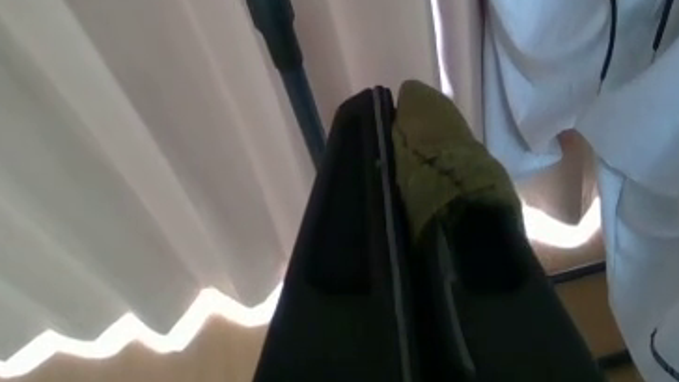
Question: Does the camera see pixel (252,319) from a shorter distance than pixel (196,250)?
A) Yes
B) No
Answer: B)

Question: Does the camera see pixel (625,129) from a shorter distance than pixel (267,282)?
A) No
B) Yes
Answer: B)

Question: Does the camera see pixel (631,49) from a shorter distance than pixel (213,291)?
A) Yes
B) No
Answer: A)

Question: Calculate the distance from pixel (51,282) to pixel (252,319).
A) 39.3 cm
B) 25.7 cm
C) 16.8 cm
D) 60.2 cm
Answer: A)

